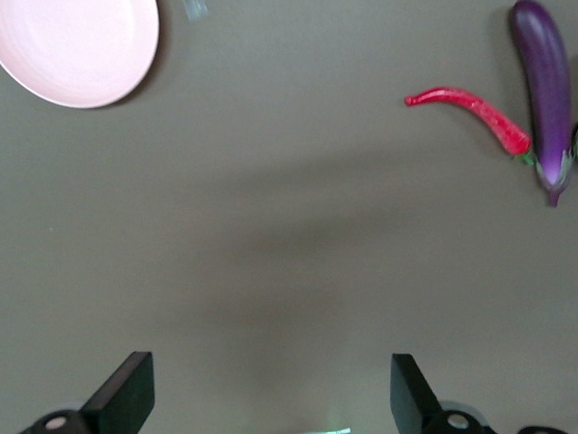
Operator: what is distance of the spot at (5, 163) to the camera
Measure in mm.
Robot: about 519 millimetres
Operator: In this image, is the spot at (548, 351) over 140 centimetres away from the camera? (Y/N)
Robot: N
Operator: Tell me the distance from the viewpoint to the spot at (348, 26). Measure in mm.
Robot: about 455 millimetres
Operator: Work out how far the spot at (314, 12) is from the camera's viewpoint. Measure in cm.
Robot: about 45.2 centimetres
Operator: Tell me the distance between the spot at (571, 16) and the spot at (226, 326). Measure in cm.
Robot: about 58.4 centimetres
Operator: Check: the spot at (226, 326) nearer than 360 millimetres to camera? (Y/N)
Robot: N
